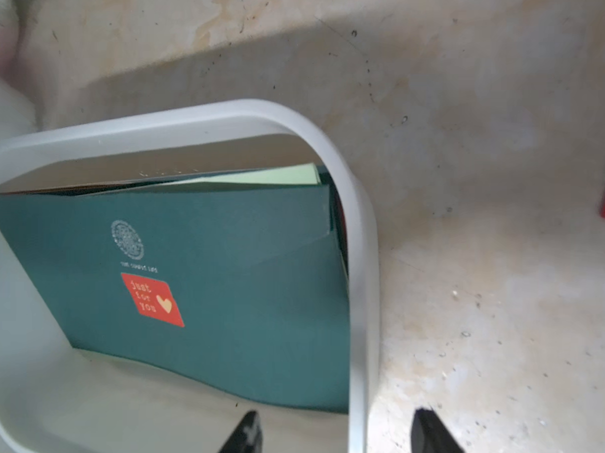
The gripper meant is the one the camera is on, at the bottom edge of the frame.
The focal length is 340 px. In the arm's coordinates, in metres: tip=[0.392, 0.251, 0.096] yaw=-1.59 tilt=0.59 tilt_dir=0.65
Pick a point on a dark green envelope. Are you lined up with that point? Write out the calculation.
Dark green envelope: pixel (249, 341)
Going straight down, the gripper lands at: (351, 396)
Gap right in the picture: about -0.058 m
Gap up in the picture: about 0.004 m
Picture right, in the arm's axes = (cos(yaw), sin(yaw)) = (cos(-1.59), sin(-1.59)) = (-0.019, -1.000)
Picture up, in the arm's axes = (-sin(yaw), cos(yaw)) = (1.000, -0.019)
Move = gap right * picture right + gap up * picture up = -0.058 * (-0.019, -1.000) + 0.004 * (1.000, -0.019) = (0.005, 0.058) m
New position = tip + move = (0.392, 0.251) + (0.005, 0.058) = (0.397, 0.309) m
Distance to move = sqrt(0.005^2 + 0.058^2) = 0.058 m
Lined up (within 0.02 m)? 0.058 >= 0.02, so no
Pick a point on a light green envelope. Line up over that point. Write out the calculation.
Light green envelope: pixel (276, 174)
Going straight down, the gripper lands at: (351, 396)
Gap right in the picture: about -0.026 m
Gap up in the picture: about 0.072 m
Picture right, in the arm's axes = (cos(yaw), sin(yaw)) = (cos(-1.59), sin(-1.59)) = (-0.019, -1.000)
Picture up, in the arm's axes = (-sin(yaw), cos(yaw)) = (1.000, -0.019)
Move = gap right * picture right + gap up * picture up = -0.026 * (-0.019, -1.000) + 0.072 * (1.000, -0.019) = (0.072, 0.025) m
New position = tip + move = (0.392, 0.251) + (0.072, 0.025) = (0.464, 0.276) m
Distance to move = sqrt(0.072^2 + 0.025^2) = 0.076 m
Lined up before the move (within 0.02 m)? 0.076 >= 0.02, so no
